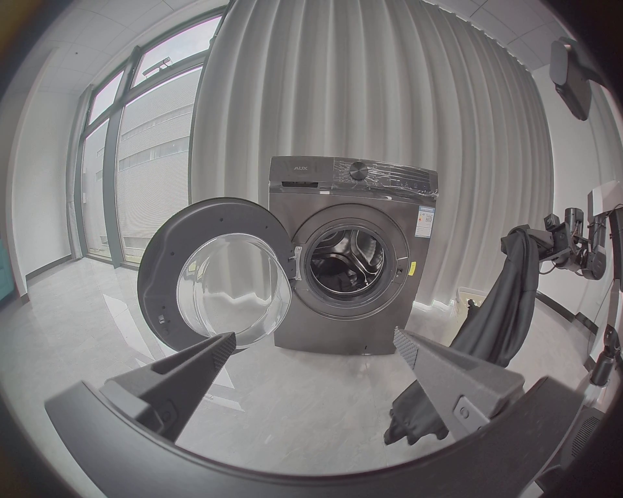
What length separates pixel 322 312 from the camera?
0.661m

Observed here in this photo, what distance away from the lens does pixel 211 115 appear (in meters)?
0.777

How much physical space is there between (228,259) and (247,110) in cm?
94.9

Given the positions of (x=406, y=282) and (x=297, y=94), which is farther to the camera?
(x=297, y=94)

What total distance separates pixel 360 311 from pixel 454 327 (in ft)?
1.532

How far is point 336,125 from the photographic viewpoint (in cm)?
84.2

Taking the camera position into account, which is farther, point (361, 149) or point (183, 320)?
point (361, 149)

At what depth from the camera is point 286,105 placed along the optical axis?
2.551ft

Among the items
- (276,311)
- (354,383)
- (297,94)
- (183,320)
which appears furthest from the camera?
(297,94)

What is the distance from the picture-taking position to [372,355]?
71.7 cm

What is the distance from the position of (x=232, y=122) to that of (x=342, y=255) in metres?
1.005

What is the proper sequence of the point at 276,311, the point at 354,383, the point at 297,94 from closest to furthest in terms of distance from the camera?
the point at 276,311, the point at 354,383, the point at 297,94

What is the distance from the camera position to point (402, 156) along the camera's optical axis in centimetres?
81.8

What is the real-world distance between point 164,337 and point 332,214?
1.900 feet

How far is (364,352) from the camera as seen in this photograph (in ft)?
2.301

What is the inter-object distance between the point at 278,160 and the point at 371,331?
2.514 feet

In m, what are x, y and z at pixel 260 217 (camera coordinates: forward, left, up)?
(0.430, 0.133, 0.082)

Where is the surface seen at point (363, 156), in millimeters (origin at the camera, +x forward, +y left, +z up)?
(864, -300, 529)

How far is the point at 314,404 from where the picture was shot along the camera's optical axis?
1.606ft

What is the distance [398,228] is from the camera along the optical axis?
0.543 m

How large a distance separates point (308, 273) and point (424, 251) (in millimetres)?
440

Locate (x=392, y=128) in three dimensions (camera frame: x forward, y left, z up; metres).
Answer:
(0.797, -0.472, 0.704)
